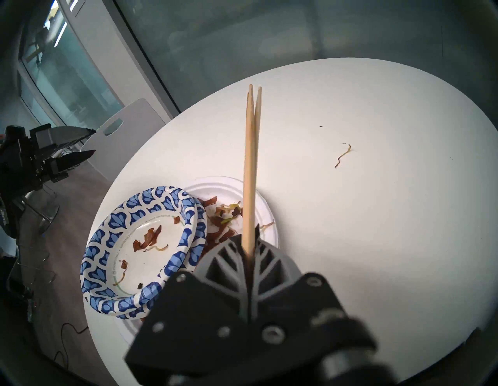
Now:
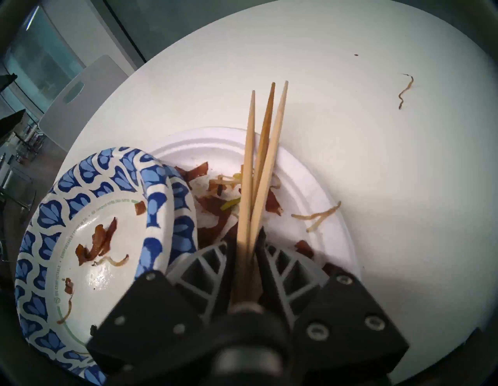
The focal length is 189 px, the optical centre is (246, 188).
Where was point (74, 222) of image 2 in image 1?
[132, 227]
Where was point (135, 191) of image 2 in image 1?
[175, 210]
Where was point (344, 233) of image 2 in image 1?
[274, 234]
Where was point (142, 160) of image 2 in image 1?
[182, 194]
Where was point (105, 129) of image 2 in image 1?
[148, 167]
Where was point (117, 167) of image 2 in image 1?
[166, 197]
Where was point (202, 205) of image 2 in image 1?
[210, 220]
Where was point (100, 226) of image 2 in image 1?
[152, 229]
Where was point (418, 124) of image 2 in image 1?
[344, 177]
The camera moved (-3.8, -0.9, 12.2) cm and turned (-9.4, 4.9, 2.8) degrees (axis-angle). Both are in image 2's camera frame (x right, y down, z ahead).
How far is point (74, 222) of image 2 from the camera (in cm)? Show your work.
Match in image 1: (132, 227)
Lens distortion: too large to triangulate
Depth by eye ≈ 15.9 cm
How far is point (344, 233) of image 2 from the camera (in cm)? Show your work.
Match in image 1: (274, 234)
Lens distortion: small
Without the rotation = (274, 234) rotated by (9.4, -4.9, -2.8) degrees = (259, 201)
Parallax in x = 259 - 344 = -85 px
Pixels from centre = 259 - 246 = 13 px
Depth = (focal length * move right - pixels from centre * move ahead) / parallax = (189 * (-3.8) - 13 * 12.2) / (-85) = (-718.2 - 158.6) / (-85) = -876.8 / (-85) = 10.3 cm
